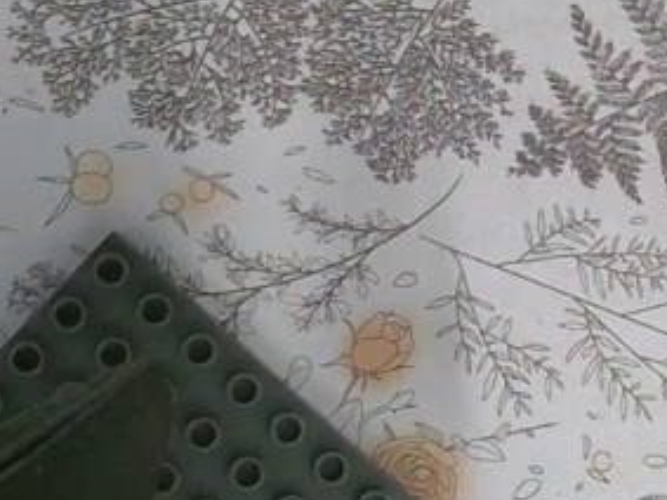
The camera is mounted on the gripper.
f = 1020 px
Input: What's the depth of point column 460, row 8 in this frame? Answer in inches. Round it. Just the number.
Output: 12
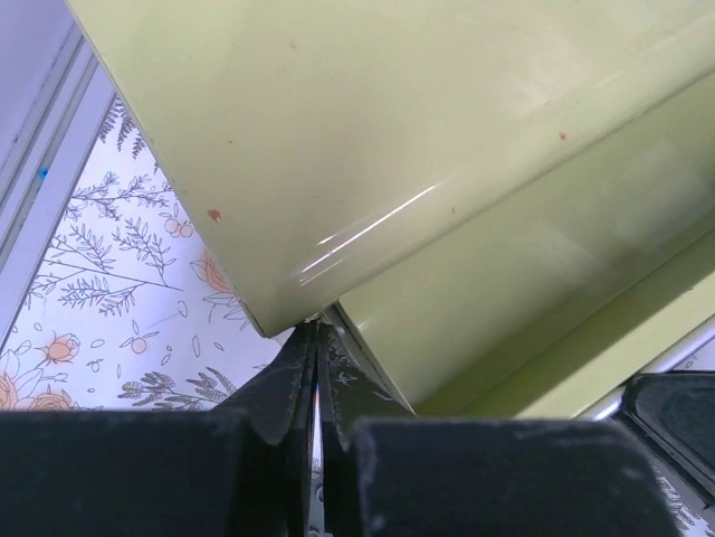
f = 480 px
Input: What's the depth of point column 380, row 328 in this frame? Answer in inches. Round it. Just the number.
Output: 8
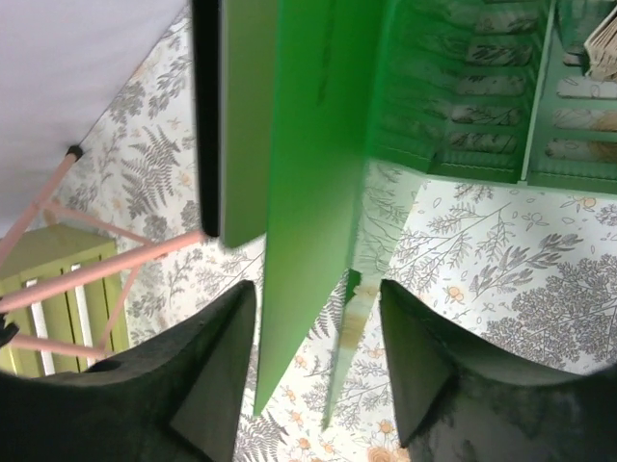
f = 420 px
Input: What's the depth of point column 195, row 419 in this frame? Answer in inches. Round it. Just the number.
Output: 3
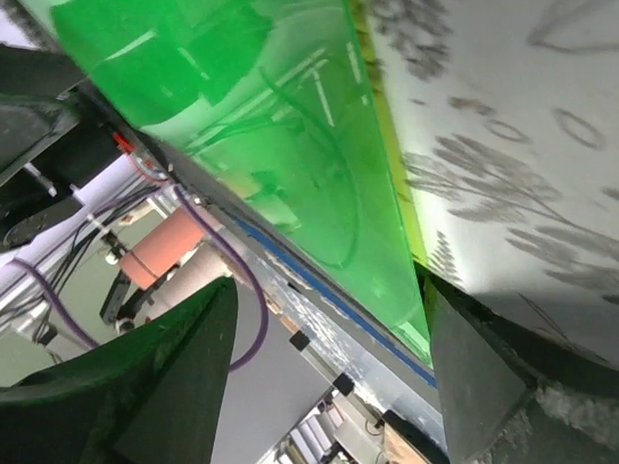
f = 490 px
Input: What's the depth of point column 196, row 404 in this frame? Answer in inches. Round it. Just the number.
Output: 4
